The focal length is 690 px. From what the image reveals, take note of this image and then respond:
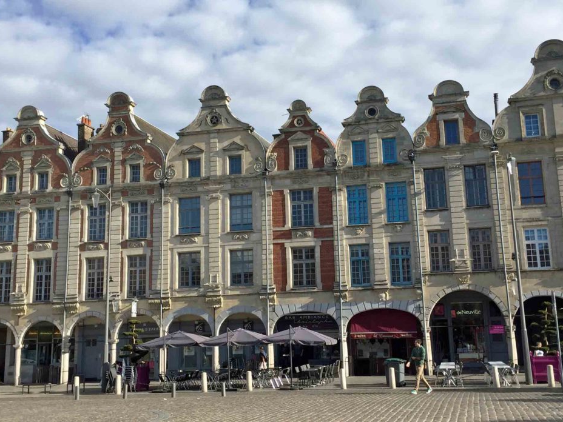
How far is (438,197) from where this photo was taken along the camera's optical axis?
111 ft

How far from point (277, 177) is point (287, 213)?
195 cm

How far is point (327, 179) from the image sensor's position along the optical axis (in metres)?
35.0

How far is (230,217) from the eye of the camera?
36.1 metres

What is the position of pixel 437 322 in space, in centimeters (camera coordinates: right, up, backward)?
(756, -539, -3349)

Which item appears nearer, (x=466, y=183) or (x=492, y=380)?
(x=492, y=380)

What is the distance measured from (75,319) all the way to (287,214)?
12400 millimetres

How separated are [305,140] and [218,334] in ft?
35.6

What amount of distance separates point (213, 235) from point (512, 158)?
15348 millimetres

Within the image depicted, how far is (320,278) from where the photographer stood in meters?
34.2

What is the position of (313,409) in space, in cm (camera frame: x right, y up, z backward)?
(85, -518, -1806)

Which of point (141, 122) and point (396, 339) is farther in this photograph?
point (141, 122)

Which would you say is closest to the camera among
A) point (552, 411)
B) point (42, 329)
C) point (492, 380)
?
point (552, 411)

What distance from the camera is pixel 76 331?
37184 mm

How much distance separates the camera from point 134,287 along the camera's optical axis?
36.2m

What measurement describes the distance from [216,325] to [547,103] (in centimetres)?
1956

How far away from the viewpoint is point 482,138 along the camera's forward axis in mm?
33574

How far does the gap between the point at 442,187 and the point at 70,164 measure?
2012 centimetres

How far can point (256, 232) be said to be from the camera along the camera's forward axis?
116 ft

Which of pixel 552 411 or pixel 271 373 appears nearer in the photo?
pixel 552 411

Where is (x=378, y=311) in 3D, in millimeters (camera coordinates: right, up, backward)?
(4709, -4855, -33476)

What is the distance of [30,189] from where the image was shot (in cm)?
3829

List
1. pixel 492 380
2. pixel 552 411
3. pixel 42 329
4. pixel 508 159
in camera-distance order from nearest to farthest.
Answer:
1. pixel 552 411
2. pixel 492 380
3. pixel 508 159
4. pixel 42 329
